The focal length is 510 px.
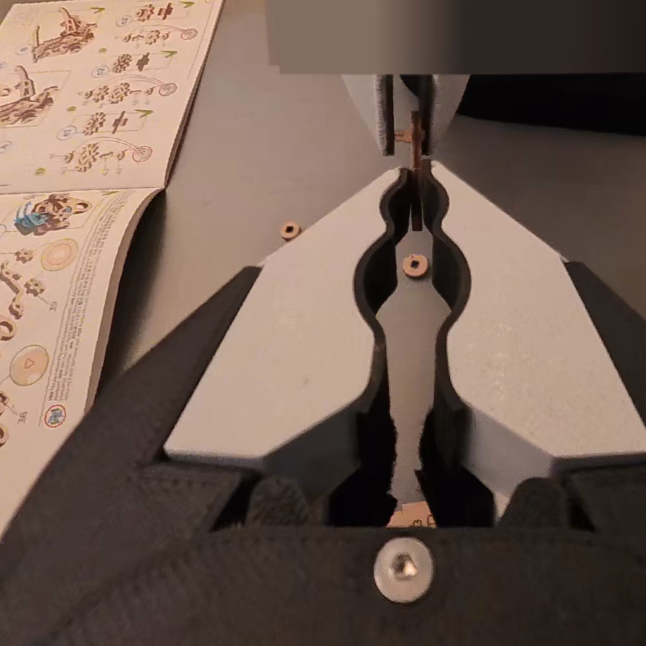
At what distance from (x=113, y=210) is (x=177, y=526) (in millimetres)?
203

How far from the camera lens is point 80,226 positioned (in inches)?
9.44

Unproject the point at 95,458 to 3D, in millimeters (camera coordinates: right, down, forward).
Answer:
(-27, 15, 76)

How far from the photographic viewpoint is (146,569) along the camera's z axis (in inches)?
2.40

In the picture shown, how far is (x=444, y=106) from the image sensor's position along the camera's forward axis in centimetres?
14.1

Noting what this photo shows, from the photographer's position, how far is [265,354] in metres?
0.084

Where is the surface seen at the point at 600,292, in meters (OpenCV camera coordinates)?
(0.048, -0.005, 0.082)

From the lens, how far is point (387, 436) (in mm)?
194

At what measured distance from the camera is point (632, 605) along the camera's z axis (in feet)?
0.163

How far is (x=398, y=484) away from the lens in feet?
0.617

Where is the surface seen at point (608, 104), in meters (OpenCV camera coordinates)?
(0.131, -0.099, 0.200)

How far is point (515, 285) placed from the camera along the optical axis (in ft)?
0.283

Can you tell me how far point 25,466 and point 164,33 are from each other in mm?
237

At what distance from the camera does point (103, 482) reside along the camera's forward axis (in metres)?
0.073
